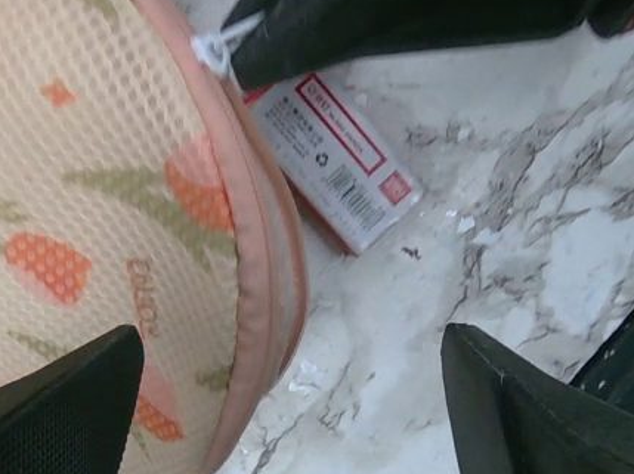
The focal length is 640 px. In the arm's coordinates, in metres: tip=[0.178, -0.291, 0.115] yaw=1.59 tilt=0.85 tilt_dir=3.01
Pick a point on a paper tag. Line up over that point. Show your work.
Paper tag: pixel (349, 176)
Going straight down, the gripper lands at: (286, 331)
Error right in the picture ≈ 0.034 m
Error up in the picture ≈ 0.046 m
Picture right, in the arm's axes = (cos(yaw), sin(yaw)) = (cos(1.59), sin(1.59)) = (-0.019, 1.000)
Picture up, in the arm's axes = (-sin(yaw), cos(yaw)) = (-1.000, -0.019)
Move = error right * picture right + error up * picture up = 0.034 * (-0.019, 1.000) + 0.046 * (-1.000, -0.019) = (-0.047, 0.033) m
New position = tip + move = (0.178, -0.291) + (-0.047, 0.033) = (0.131, -0.258) m
Length of the move = sqrt((-0.047)^2 + 0.033^2) = 0.057 m
Already lined up (within 0.02 m)? 0.057 >= 0.02, so no
